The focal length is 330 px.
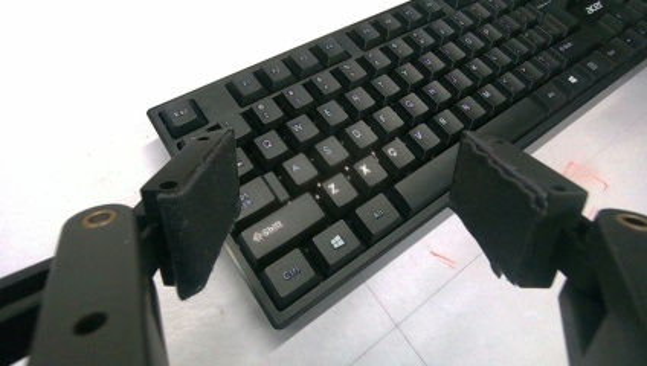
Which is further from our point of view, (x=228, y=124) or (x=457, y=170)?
(x=228, y=124)

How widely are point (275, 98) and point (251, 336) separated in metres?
0.119

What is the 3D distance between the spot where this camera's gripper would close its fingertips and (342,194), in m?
0.048

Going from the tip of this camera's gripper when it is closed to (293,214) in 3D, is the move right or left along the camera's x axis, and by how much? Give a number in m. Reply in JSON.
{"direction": "left", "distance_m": 0.018}

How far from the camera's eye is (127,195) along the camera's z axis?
0.546 ft

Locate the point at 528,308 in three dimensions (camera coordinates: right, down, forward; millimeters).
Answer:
(98, 60, 157)

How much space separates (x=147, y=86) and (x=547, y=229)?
0.212 metres

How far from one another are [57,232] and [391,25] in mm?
218

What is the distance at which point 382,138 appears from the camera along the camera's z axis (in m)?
0.176

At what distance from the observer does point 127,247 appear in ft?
0.212

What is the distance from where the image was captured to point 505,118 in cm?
18.8

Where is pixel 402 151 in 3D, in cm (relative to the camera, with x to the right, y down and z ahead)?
(4.0, -1.6, 16.9)

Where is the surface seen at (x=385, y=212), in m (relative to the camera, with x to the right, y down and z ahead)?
(0.028, 0.014, 0.153)

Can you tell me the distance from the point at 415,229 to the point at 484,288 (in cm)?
4.5

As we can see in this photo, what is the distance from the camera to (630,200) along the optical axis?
19.1 centimetres

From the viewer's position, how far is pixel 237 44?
0.222 m

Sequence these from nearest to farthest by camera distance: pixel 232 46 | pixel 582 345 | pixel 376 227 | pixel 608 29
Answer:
pixel 582 345
pixel 376 227
pixel 232 46
pixel 608 29

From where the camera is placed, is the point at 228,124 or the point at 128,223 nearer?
the point at 128,223

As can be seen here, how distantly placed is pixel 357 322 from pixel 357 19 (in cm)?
21.2

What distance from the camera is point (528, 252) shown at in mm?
77

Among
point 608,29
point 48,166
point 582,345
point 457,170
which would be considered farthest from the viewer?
point 608,29

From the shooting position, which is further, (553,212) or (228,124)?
(228,124)

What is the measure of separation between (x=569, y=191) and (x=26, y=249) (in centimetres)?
20.6

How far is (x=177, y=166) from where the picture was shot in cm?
8.3

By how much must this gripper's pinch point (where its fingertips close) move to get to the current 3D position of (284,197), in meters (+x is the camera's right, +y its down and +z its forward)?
(-0.023, 0.011, 0.045)

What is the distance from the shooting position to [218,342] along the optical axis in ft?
0.452

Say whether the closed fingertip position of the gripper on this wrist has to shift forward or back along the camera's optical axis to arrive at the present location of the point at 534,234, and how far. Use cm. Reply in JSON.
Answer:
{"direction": "back", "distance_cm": 3.3}
